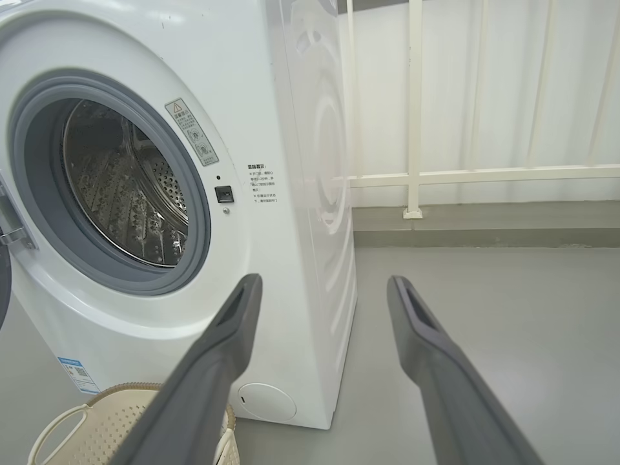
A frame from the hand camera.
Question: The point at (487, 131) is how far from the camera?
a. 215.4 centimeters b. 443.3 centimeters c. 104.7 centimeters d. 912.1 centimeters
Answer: c. 104.7 centimeters

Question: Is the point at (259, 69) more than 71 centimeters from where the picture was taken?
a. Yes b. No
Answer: b. No

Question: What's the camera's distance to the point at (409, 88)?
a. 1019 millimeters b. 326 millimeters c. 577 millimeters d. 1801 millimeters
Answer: a. 1019 millimeters

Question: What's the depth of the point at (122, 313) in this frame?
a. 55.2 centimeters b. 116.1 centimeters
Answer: a. 55.2 centimeters

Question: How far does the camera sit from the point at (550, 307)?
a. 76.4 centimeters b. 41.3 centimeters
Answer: a. 76.4 centimeters

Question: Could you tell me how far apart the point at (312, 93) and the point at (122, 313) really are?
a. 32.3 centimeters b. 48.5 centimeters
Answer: b. 48.5 centimeters

